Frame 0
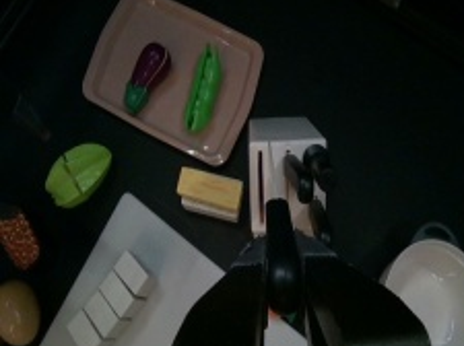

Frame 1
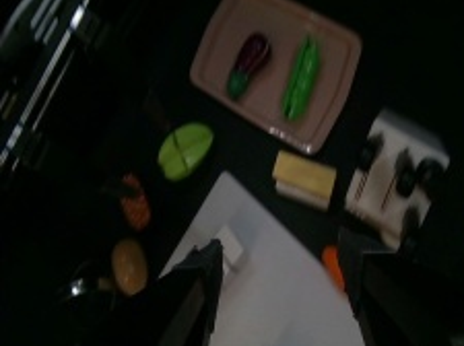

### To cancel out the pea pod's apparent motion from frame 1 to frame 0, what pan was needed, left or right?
left

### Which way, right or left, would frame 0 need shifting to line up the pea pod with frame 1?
right

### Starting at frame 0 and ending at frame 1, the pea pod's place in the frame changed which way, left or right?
right

